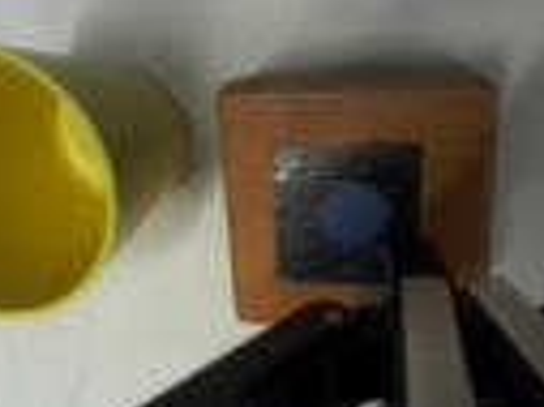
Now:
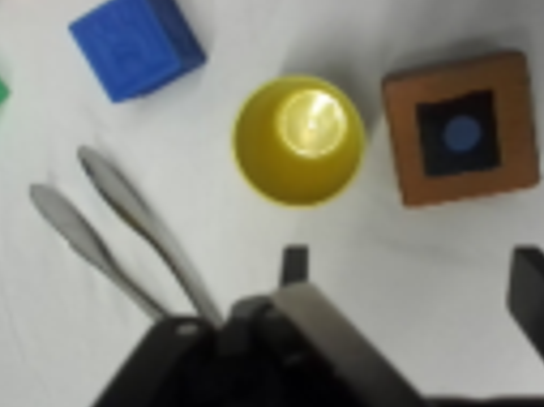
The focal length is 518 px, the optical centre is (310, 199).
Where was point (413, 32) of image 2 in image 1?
[311, 7]
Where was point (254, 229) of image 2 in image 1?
hidden
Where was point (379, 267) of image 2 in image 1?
hidden
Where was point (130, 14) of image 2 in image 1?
out of view
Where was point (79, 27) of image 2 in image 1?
out of view
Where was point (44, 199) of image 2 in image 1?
out of view
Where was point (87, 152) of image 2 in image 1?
out of view
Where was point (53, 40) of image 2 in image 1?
out of view
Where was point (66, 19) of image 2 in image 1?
out of view
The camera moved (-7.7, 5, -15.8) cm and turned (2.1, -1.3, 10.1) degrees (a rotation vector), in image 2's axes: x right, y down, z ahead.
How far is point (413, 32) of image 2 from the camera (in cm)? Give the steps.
In image 1: (311, 7)
Lens distortion: small
With the camera's turn undone = (311, 7) rotated by (-2.1, 1.3, -10.1) degrees = (291, 30)
Shift in x = 291 − 413 = -122 px
Pixels from centre = 291 − 310 = -19 px
Depth = (focal length × move right − pixels from centre × move ahead) ÷ shift = (518 × (-7.7) − (-19) × (-15.8)) ÷ (-122) = (-3988.6 − 300.2) ÷ (-122) = -4288.8 ÷ (-122) = 35.2 cm
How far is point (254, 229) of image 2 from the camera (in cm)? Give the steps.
In image 1: hidden, so can't triangulate
Depth ≈ 40.1 cm
